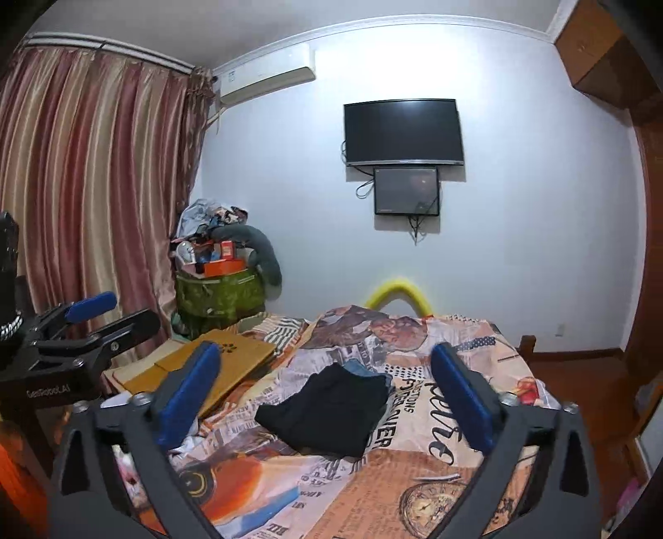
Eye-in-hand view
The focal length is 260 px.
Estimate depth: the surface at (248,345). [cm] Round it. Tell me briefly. The surface at (248,345) has a depth from the camera of 94 cm.
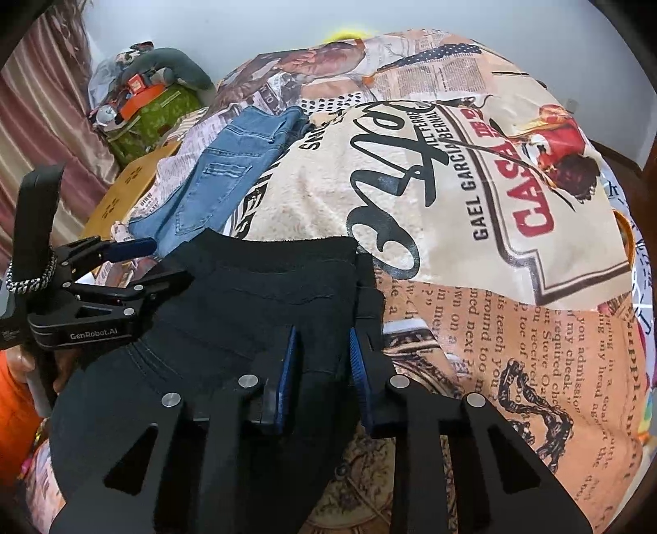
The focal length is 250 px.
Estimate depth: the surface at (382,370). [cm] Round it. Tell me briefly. The surface at (382,370) has a depth from the camera of 8 cm.
